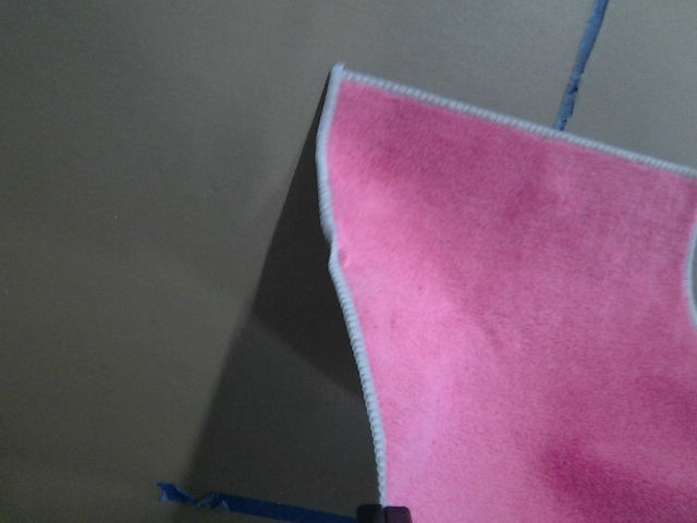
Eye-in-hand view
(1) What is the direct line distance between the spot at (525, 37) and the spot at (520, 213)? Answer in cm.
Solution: 9.4 cm
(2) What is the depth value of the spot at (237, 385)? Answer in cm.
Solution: 26.7 cm
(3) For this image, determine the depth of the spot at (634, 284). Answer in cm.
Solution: 29.3 cm
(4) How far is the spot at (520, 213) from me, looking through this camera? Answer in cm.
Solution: 27.8 cm
